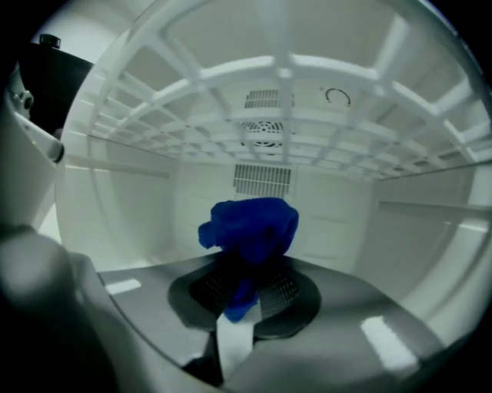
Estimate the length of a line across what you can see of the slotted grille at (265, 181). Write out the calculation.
Real span ≈ 8.9 cm
Endpoints: (234, 179), (290, 183)
Span in the image = sqrt((290 - 234)^2 + (183 - 179)^2) = 56 px
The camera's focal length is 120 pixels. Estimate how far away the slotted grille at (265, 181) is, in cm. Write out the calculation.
Distance from the camera = focal length * real span / span in the image = 120 * 8.9 / 56 = 19.1 cm
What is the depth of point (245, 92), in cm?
18.1
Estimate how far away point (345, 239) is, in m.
0.138
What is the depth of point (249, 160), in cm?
17.9
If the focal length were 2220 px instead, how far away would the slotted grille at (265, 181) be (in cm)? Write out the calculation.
Distance from the camera = focal length * real span / span in the image = 2220 * 8.9 / 56 = 352.8 cm
